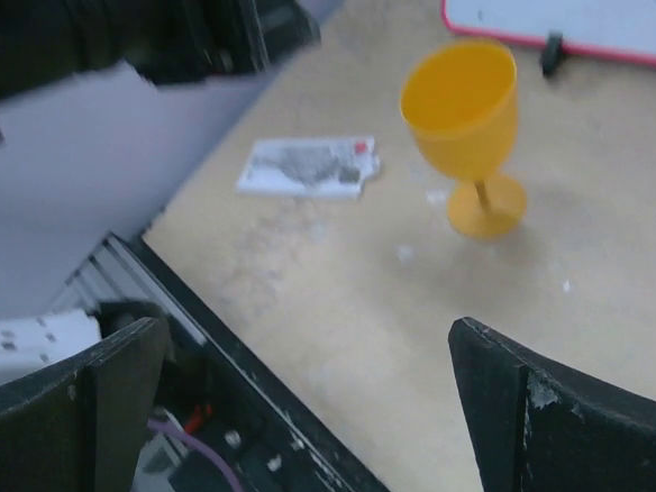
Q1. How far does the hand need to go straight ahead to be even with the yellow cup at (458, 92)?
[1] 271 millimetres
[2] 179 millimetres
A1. [1]

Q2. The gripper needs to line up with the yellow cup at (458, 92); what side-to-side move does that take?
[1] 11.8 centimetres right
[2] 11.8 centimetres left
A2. [1]

